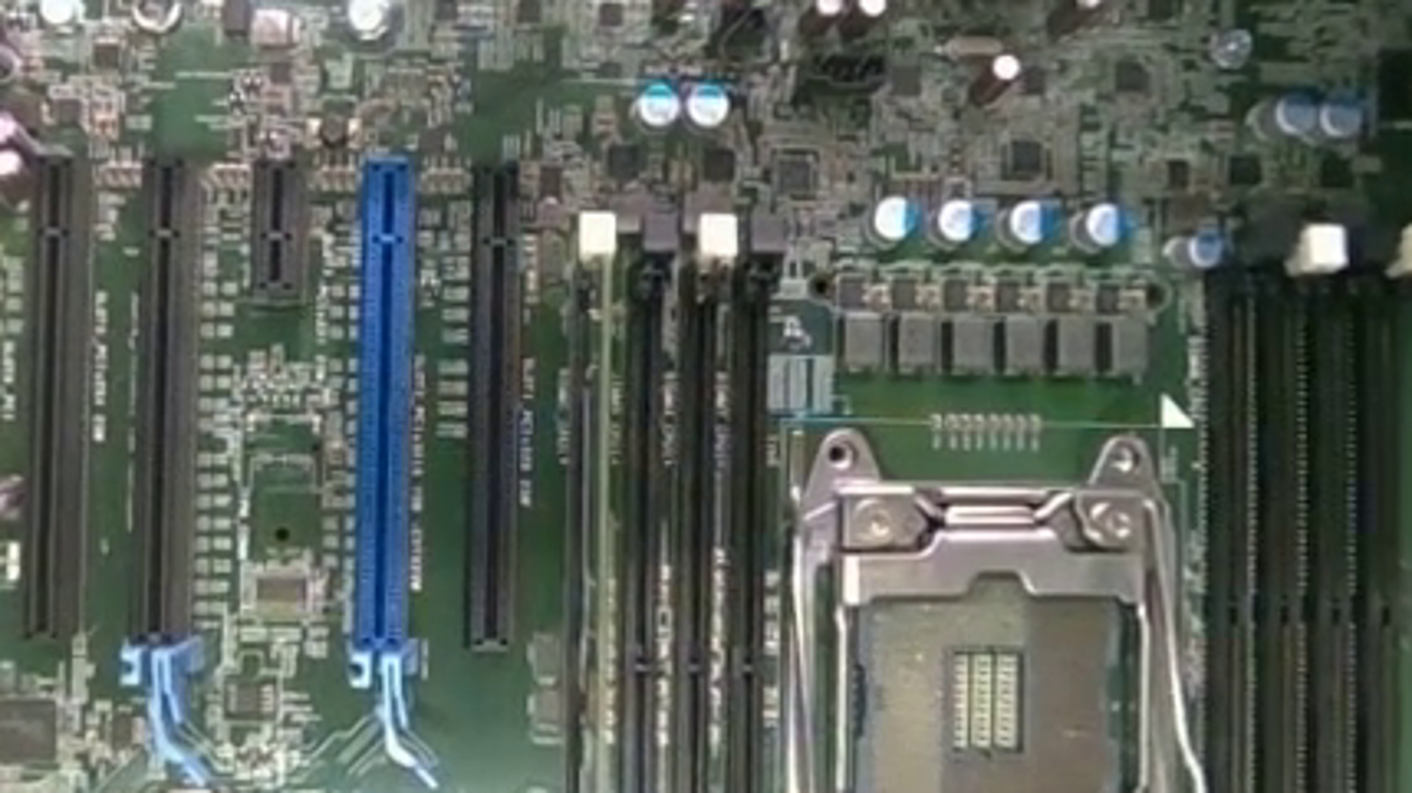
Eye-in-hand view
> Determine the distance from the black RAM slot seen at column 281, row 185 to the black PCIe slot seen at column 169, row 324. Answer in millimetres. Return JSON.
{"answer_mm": 33}
